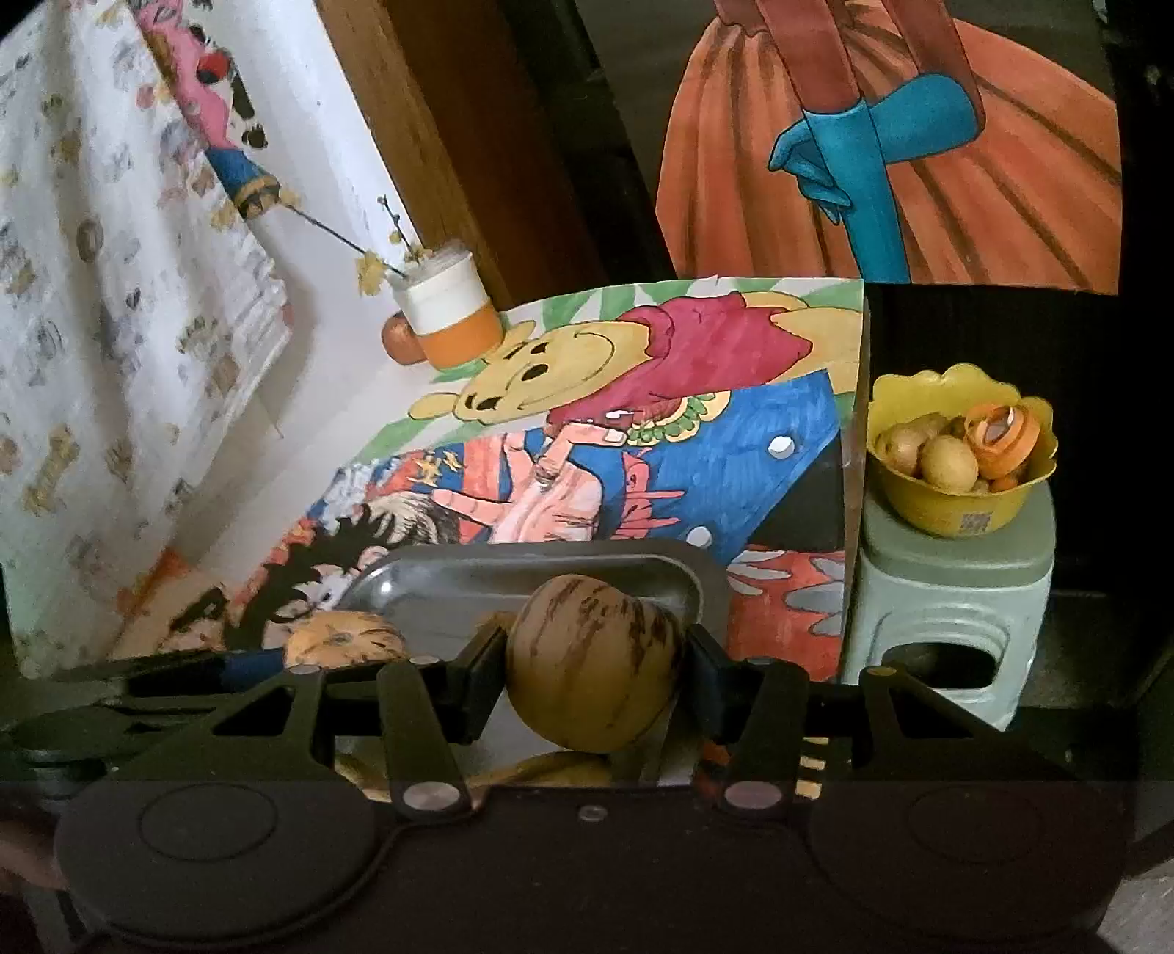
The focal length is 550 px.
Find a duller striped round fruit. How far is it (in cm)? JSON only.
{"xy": [593, 657], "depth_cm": 11.7}
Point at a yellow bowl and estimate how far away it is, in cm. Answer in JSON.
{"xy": [902, 398], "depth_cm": 51.8}
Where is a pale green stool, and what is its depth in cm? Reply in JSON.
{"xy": [952, 610], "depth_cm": 47.5}
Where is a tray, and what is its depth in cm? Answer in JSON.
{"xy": [434, 594], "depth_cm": 26.1}
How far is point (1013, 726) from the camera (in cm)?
57.1
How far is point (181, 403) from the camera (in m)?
0.360
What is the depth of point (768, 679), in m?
0.085
